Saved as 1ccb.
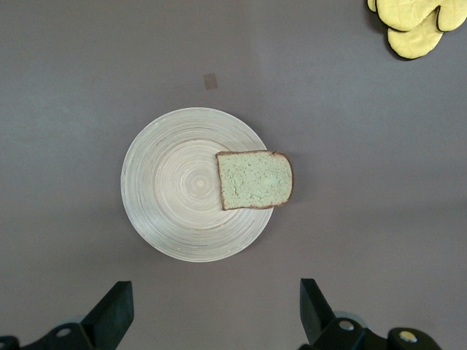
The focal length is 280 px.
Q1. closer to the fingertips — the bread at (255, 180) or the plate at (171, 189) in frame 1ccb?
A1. The bread.

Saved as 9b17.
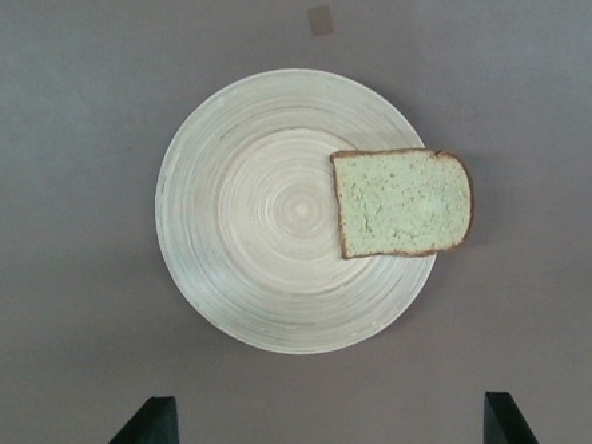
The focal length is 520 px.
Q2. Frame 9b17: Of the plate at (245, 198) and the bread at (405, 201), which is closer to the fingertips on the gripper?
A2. The bread.

